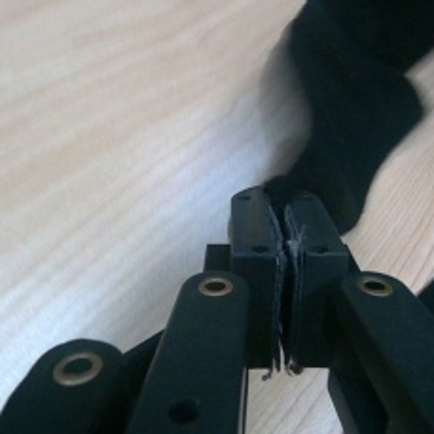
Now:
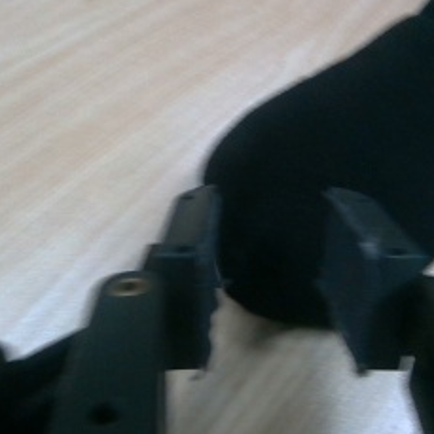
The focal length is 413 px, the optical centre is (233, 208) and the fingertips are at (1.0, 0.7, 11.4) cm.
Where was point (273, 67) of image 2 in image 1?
[228, 108]
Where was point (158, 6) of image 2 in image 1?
[135, 52]
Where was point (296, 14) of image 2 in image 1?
[249, 67]
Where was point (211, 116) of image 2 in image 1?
[173, 144]
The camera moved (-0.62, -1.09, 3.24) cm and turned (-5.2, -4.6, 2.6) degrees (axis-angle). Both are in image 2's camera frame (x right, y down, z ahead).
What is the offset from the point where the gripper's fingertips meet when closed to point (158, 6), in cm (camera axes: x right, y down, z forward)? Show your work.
Match in image 1: (135, 52)
Lens distortion: small
Without the rotation = (135, 52) rotated by (5.2, 4.6, -2.6) degrees = (158, 15)
Shift in y = 15 - 6 = 9 px, too small to triangulate
Depth by eye: about 19.5 cm
Right of the camera = (x - centre x) * depth / focal length = (158 - 233) * 19.5 / 413 = -3.5 cm
Down from the camera = (y - centre y) * depth / focal length = (6 - 208) * 19.5 / 413 = -9.5 cm
Offset = (right, down, depth) - fingertips = (-3.5, -9.5, 19.5) - (1.0, 0.7, 11.4) = (-4.5, -10.2, 8.1) cm
Between the fingers? no
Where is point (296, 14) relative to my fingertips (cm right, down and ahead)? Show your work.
Match in image 1: (249, 67)
Lens distortion: small
Without the rotation = (249, 67) rotated by (5.2, 4.6, -2.6) degrees = (276, 21)
Shift in x = 276 - 296 = -20 px
Pixels from centre = 276 - 233 = 43 px
Depth = (focal length * move right - pixels from centre * move ahead) / shift = (413 * (-0.62) - 43 * 3.24) / (-20) = (-256.06 - 139.32) / (-20) = -395.38 / (-20) = 19.8 cm
Right of the camera = (x - centre x) * depth / focal length = (296 - 233) * 19.8 / 413 = 3.0 cm
Down from the camera = (y - centre y) * depth / focal length = (14 - 208) * 19.8 / 413 = -9.3 cm
Offset = (right, down, depth) - fingertips = (3.0, -9.3, 19.8) - (1.0, 0.7, 11.4) = (2.0, -10.0, 8.4) cm
Between the fingers? no
